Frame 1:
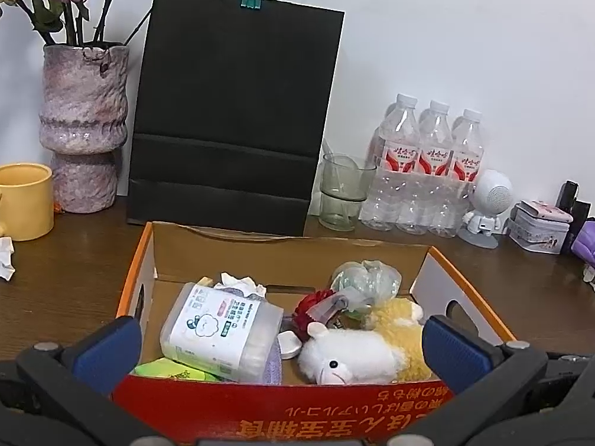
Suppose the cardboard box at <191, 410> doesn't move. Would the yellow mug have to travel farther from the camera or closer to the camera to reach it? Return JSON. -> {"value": "closer"}
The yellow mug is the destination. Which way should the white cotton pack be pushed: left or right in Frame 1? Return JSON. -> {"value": "left"}
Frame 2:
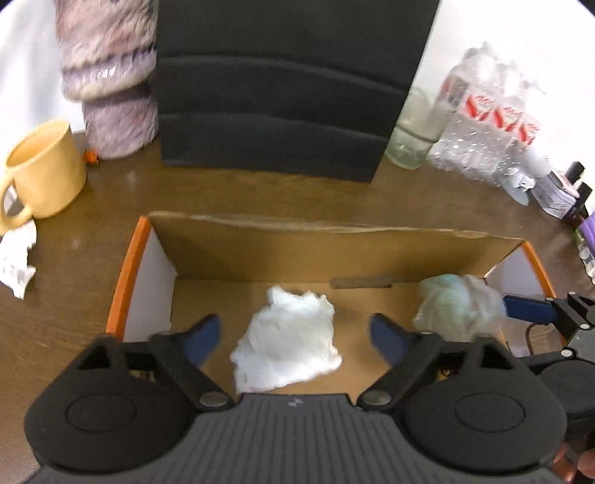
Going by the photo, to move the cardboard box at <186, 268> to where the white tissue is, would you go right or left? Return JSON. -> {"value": "right"}
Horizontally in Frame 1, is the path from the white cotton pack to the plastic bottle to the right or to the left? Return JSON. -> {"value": "right"}
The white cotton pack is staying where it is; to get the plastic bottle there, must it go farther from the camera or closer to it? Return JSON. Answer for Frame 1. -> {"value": "closer"}
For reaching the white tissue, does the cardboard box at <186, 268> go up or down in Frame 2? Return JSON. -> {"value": "down"}
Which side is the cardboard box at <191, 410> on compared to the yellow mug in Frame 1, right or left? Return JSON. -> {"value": "right"}
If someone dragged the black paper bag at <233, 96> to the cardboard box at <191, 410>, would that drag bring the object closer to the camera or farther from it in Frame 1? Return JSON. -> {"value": "closer"}
